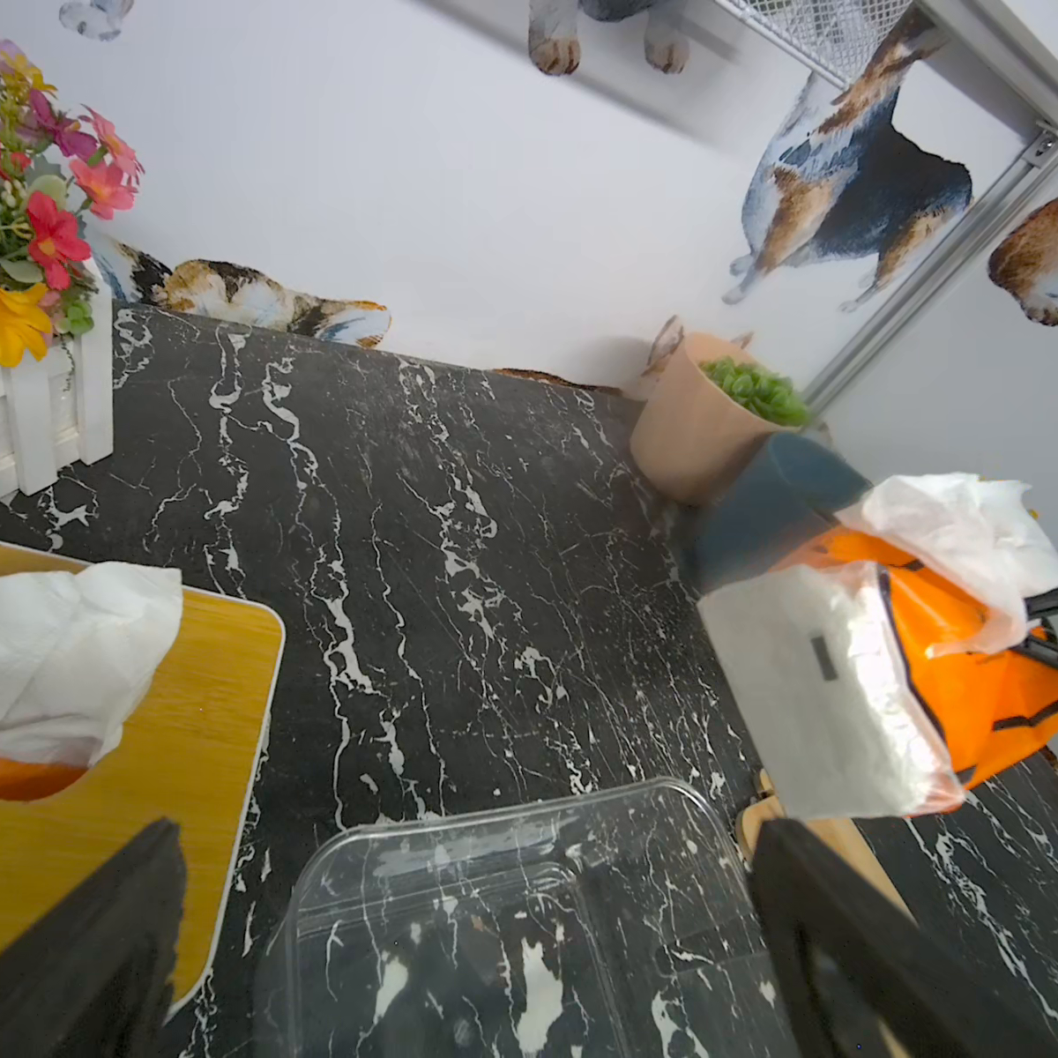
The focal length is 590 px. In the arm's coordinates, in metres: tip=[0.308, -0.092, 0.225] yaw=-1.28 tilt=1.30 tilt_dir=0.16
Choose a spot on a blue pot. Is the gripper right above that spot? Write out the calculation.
Blue pot: at (777, 513)
Going straight down, the gripper lands at: (255, 1041)
Gap right in the image: about 0.310 m
Gap up in the image: about 0.306 m
Image right, in the arm's axes = (cos(yaw), sin(yaw)) = (cos(-1.28), sin(-1.28)) = (0.287, -0.958)
Image up, in the arm's axes = (-sin(yaw), cos(yaw)) = (0.958, 0.287)
Move = gap right * image right + gap up * image up = 0.310 * (0.287, -0.958) + 0.306 * (0.958, 0.287) = (0.382, -0.209) m
Target = tip + move = (0.308, -0.092) + (0.382, -0.209) = (0.690, -0.301) m
Length of the move = sqrt(0.382^2 + (-0.209)^2) = 0.435 m
Lined up (within 0.02 m)? 0.435 >= 0.02, so no
